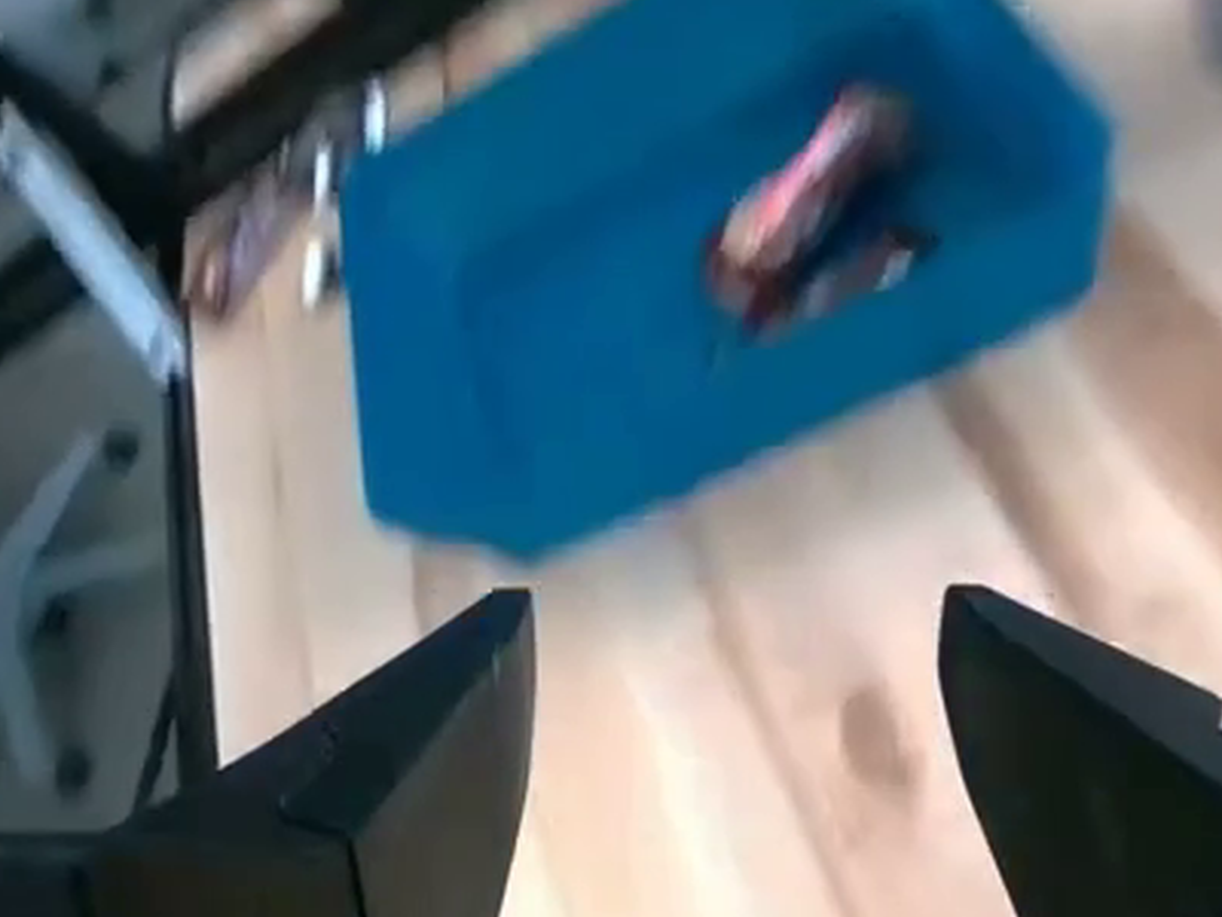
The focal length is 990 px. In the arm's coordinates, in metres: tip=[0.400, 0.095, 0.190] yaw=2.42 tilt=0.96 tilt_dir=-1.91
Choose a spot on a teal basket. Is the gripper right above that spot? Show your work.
Teal basket: at (554, 401)
Where the gripper would land: (1047, 849)
Gap right in the image ≈ -0.159 m
Gap up in the image ≈ 0.180 m
Image right, in the arm's axes = (cos(yaw), sin(yaw)) = (cos(2.42), sin(2.42)) = (-0.751, 0.661)
Image up, in the arm's axes = (-sin(yaw), cos(yaw)) = (-0.661, -0.751)
Move = gap right × image right + gap up × image up = -0.159 × (-0.751, 0.661) + 0.180 × (-0.661, -0.751) = (0.000, -0.240) m
New position = tip + move = (0.400, 0.095) + (0.000, -0.240) = (0.400, -0.145) m
Length of the move = √(0.000² + (-0.240)²) = 0.240 m
Lined up (within 0.02 m)? 0.240 ≥ 0.02, so no
